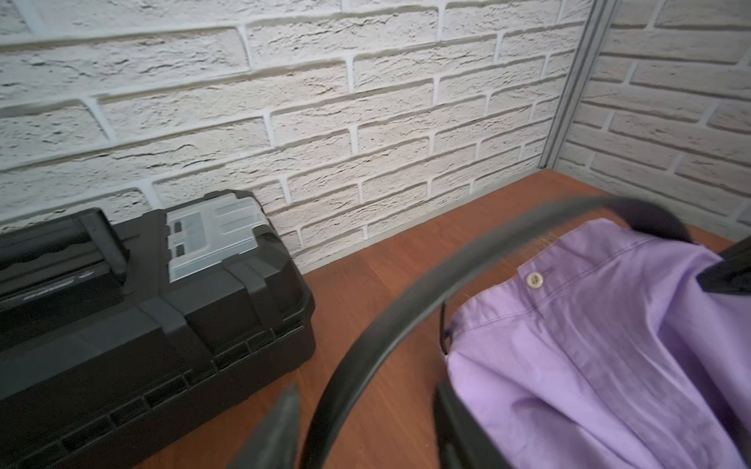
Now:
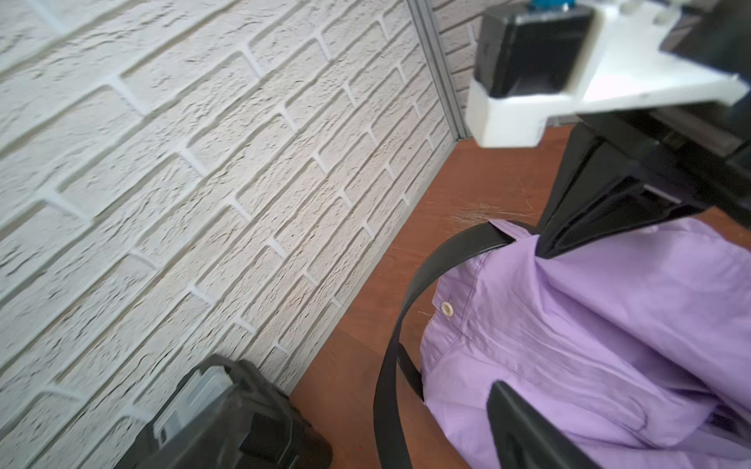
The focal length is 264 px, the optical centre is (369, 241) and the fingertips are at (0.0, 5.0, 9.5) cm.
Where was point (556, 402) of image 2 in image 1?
[605, 415]
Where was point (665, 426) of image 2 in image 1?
out of view
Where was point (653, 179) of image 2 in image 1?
out of view
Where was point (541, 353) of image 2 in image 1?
[628, 362]
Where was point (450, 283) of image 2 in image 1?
[561, 255]
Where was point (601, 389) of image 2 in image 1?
[672, 424]
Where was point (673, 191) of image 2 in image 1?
out of view
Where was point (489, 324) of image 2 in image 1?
[581, 312]
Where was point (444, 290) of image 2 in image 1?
[546, 261]
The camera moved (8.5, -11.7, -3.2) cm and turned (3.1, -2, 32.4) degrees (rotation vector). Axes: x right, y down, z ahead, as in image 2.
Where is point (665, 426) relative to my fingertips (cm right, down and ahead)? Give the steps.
Match in image 1: out of view, so can't triangulate
Estimated depth ≈ 19.6 cm
Right of the camera ≈ 22.1 cm
Down from the camera ≈ 12.9 cm
From the fingertips = (right, down, depth) − fingertips = (22.1, 12.9, 19.6) − (0.0, 5.0, 9.5) = (22.1, 7.9, 10.1) cm
Between the fingers? no
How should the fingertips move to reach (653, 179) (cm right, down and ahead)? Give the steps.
Match in image 1: out of view, so can't triangulate
Estimated depth ≈ 13.3 cm
Right of the camera = (x − centre x) × depth ÷ focal length = (653 − 369) × 13.3 ÷ 264 = 14.3 cm
Down from the camera = (y − centre y) × depth ÷ focal length = (179 − 241) × 13.3 ÷ 264 = -3.1 cm
From the fingertips = (right, down, depth) − fingertips = (14.3, -3.1, 13.3) − (0.0, 5.0, 9.5) = (14.3, -8.1, 3.8) cm
Between the fingers? no
